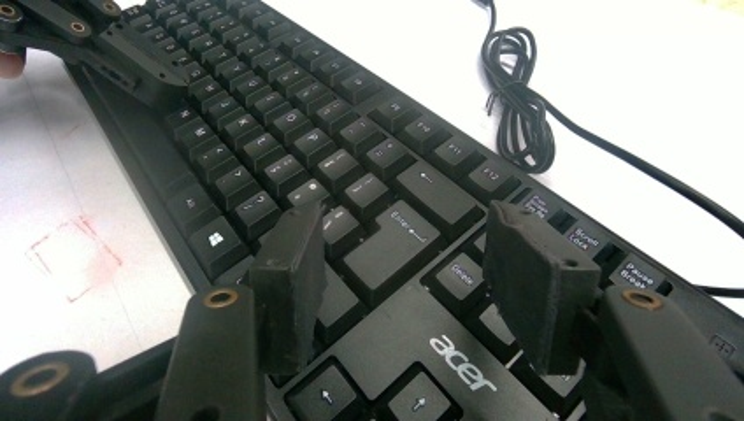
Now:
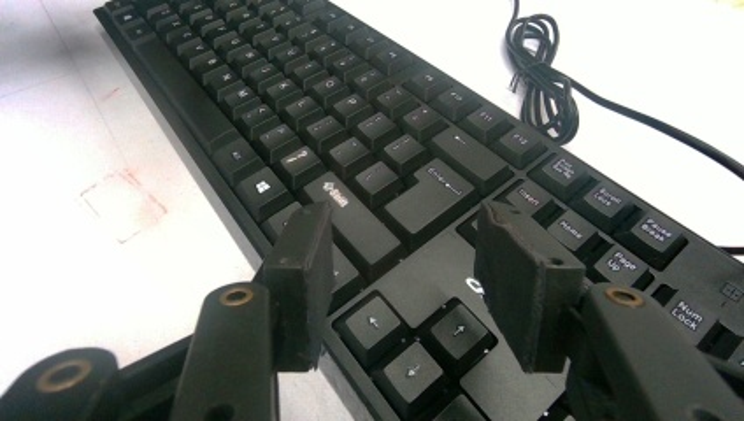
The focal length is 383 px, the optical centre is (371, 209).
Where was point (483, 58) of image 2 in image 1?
[458, 77]
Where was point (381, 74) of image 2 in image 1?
[346, 104]
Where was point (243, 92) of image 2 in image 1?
[200, 130]
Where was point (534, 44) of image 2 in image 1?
[511, 60]
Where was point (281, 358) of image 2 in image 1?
on the gripper
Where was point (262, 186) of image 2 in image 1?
[215, 239]
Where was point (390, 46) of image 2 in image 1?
[357, 72]
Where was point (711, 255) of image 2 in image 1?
[699, 302]
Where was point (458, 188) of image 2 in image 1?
[423, 234]
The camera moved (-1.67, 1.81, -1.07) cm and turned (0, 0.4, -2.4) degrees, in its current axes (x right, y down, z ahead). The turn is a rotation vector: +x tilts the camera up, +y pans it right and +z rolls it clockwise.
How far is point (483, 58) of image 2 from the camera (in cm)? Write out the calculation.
Match in image 1: (458, 77)
Lens distortion: small
Corrected for the turn = (458, 77) rotated by (0, -0.4, 2.4) degrees = (461, 81)
Shift in y = 81 − 58 = 23 px
Pixels from centre = 81 − 209 = -128 px
Depth = (focal length × move down − pixels from centre × move ahead) ÷ shift = (383 × 1.81 − (-128) × (-1.07)) ÷ 23 = (693.23 − 136.96) ÷ 23 = 556.27 ÷ 23 = 24.2 cm
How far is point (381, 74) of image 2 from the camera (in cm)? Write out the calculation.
Match in image 1: (346, 104)
Lens distortion: small
Corrected for the turn = (346, 104) rotated by (0, -0.4, 2.4) degrees = (348, 103)
Shift in x = 348 − 381 = -33 px
Pixels from centre = 348 − 371 = -23 px
Depth = (focal length × move right − pixels from centre × move ahead) ÷ shift = (383 × (-1.67) − (-23) × (-1.07)) ÷ (-33) = (-639.61 − 24.61) ÷ (-33) = -664.22 ÷ (-33) = 20.1 cm
